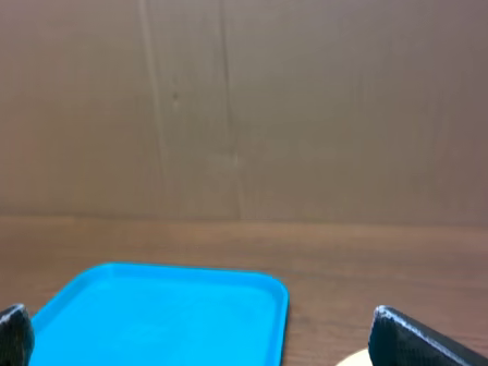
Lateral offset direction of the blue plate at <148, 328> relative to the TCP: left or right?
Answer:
left
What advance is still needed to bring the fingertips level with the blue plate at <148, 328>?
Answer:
roughly 23.6 cm
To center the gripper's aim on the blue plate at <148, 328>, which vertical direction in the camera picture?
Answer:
down
